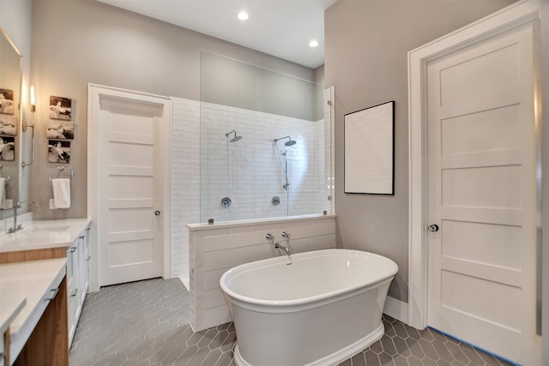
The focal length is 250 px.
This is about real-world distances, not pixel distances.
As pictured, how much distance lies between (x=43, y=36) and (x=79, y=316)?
2.89 meters

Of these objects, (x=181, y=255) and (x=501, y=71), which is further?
(x=181, y=255)

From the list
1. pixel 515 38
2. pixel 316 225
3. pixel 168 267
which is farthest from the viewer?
pixel 168 267

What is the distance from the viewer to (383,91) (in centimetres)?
240

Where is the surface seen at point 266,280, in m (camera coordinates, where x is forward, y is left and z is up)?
(2.16, 0.07, -0.84)

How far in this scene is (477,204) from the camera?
1891mm

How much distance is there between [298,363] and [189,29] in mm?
4000

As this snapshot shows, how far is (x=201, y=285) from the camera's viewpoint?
215cm

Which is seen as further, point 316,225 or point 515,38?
point 316,225

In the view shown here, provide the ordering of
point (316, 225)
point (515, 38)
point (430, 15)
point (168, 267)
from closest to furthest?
1. point (515, 38)
2. point (430, 15)
3. point (316, 225)
4. point (168, 267)

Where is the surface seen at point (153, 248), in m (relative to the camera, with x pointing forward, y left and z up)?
(3.34, 1.59, -0.86)

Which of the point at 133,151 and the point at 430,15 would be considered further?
the point at 133,151

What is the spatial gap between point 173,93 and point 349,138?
7.76 feet

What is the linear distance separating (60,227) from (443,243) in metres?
3.39

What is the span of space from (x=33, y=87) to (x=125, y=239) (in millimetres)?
1888

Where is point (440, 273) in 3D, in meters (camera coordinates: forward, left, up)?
(2.10, -1.38, -0.75)

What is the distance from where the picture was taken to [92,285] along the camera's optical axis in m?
2.90

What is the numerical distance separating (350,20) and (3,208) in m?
3.60

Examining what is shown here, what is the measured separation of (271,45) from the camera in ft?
12.6

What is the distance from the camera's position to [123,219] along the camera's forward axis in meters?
3.16

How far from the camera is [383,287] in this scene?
77.2 inches

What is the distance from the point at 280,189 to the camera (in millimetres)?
2834

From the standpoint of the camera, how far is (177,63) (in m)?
3.42
